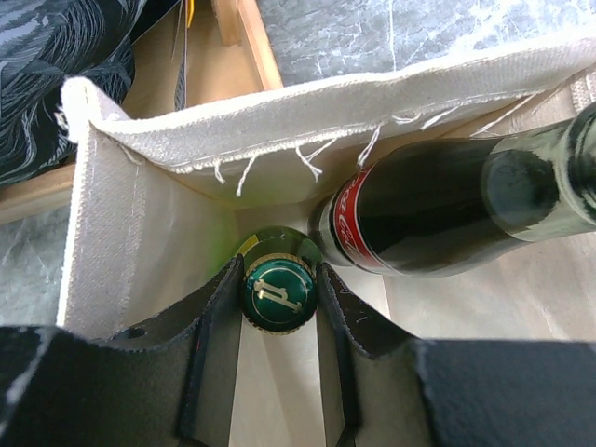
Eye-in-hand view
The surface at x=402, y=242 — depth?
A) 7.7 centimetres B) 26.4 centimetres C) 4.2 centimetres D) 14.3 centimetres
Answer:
D)
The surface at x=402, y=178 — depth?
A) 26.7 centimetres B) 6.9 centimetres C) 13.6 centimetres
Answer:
C)
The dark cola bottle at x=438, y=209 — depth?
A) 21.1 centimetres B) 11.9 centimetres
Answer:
B)
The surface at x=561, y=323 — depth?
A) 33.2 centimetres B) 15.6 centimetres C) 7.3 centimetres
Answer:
B)
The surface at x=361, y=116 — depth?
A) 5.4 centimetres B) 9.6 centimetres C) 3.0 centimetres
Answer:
B)
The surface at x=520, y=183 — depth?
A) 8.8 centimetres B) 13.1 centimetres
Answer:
A)
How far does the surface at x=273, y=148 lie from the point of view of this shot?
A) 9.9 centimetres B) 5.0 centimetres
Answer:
A)
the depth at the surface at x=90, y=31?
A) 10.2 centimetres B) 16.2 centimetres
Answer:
B)
